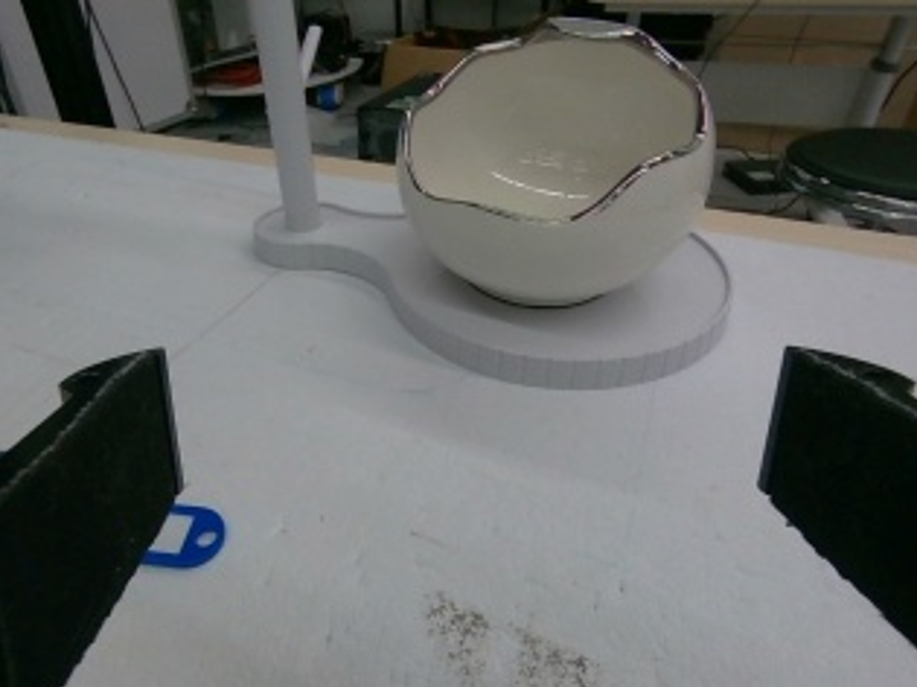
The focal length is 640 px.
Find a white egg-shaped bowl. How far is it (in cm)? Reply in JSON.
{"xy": [557, 147], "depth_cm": 31.5}
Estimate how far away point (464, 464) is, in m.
0.230
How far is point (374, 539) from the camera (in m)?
0.205
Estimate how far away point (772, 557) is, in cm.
19.4
